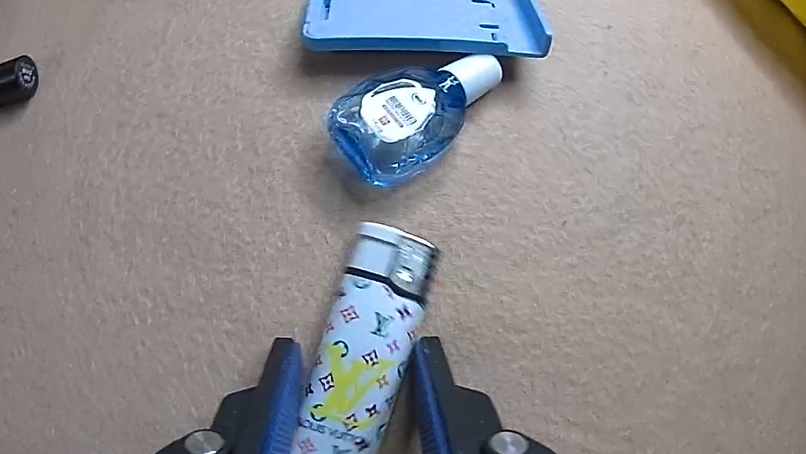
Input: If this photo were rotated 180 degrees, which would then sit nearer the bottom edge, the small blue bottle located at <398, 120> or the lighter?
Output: The small blue bottle
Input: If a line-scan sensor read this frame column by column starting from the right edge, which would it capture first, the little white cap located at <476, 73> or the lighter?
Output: The little white cap
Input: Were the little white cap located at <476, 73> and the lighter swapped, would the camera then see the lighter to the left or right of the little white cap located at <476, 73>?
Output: Right
